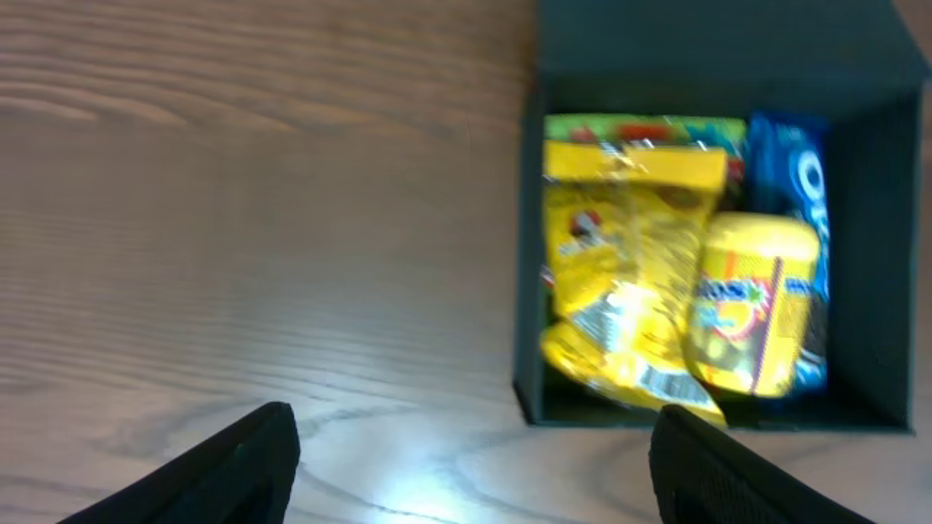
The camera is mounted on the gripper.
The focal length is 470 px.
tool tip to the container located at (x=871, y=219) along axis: 17.8 centimeters
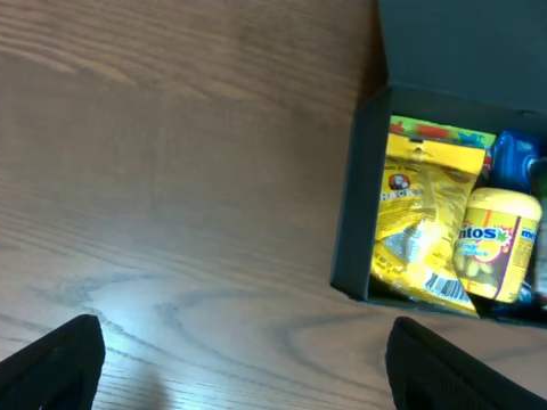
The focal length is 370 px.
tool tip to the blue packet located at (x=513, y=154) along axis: 26.7 centimeters
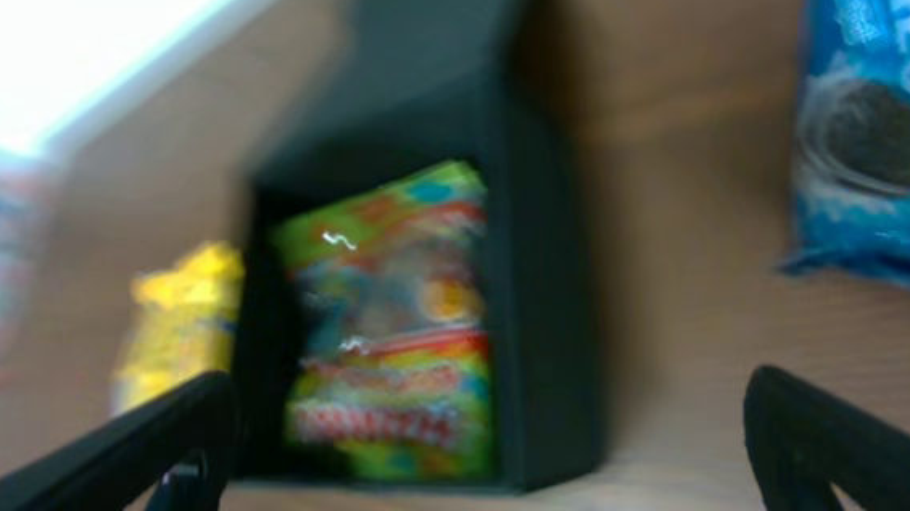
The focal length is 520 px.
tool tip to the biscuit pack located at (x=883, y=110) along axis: 10.7 centimeters
